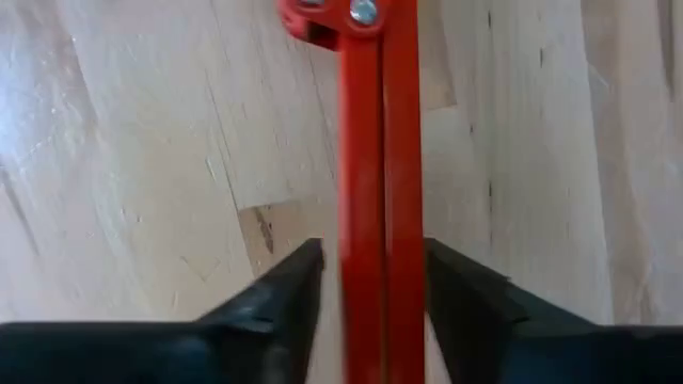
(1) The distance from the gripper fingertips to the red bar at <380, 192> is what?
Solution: approx. 32 mm
